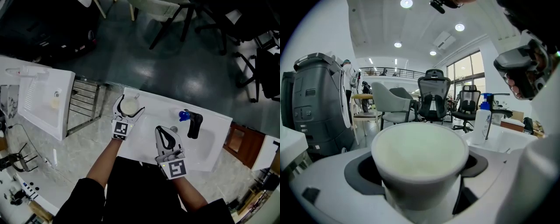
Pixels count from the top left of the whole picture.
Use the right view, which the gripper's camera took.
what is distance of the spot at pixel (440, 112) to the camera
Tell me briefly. Somewhere near 1.04 meters.
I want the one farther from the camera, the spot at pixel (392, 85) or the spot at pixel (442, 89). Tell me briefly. The spot at pixel (392, 85).
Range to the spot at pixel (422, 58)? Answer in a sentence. The depth is 4.82 meters.
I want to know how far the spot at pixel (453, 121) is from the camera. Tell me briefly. Depth: 2.15 meters.
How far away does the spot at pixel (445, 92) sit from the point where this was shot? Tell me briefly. Roughly 0.99 meters from the viewpoint.
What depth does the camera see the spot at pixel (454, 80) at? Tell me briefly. Approximately 4.50 meters.
